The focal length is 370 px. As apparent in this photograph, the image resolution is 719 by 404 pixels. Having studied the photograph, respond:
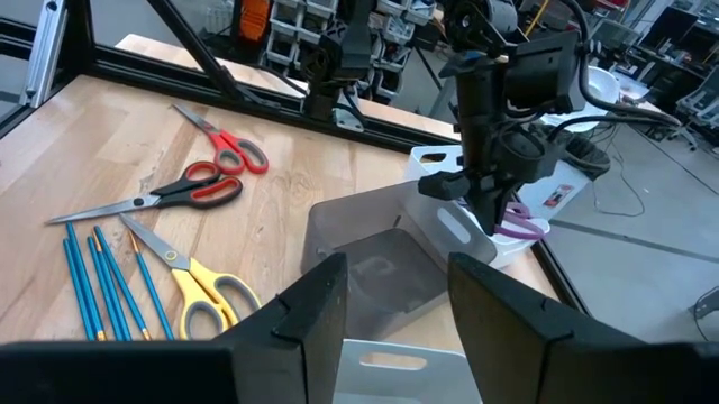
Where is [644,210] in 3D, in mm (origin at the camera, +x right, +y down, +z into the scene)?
(2486, 44, 3152)

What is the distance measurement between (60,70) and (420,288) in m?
0.58

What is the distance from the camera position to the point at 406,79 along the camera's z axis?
3.29m

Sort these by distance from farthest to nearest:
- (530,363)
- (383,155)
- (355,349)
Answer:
(383,155) > (355,349) > (530,363)

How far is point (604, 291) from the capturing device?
206.6 cm

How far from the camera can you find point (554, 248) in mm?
2221

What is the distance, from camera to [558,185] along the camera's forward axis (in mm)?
1952

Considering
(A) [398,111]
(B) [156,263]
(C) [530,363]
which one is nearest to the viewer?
(C) [530,363]

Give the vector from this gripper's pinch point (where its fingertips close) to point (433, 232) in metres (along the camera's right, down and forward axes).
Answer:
(0.085, 0.018, 0.372)

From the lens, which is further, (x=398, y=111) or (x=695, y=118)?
(x=695, y=118)

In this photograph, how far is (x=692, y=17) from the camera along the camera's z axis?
4.11m

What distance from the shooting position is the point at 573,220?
2.58 m

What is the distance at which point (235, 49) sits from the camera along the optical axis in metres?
2.34

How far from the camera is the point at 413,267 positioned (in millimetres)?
469

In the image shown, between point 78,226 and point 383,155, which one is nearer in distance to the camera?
point 78,226

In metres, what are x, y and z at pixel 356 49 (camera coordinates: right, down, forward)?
(-0.006, -0.235, 0.546)

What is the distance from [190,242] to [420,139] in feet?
1.57

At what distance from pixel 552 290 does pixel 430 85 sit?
10.319 feet

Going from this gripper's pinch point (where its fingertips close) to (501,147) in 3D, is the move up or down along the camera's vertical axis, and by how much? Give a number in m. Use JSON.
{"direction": "up", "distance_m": 0.079}

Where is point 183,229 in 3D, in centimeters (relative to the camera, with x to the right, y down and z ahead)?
(-19.4, 2.6, 39.6)

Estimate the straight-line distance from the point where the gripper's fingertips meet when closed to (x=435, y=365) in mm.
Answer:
228

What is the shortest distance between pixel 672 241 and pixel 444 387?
350.9cm

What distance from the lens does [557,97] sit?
1.119ft

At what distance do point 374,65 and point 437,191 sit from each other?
1998 millimetres

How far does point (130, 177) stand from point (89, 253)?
11.5cm

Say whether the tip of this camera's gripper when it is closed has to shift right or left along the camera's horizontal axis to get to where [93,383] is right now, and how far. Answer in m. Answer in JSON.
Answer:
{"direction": "left", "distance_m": 0.037}

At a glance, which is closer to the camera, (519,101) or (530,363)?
(530,363)
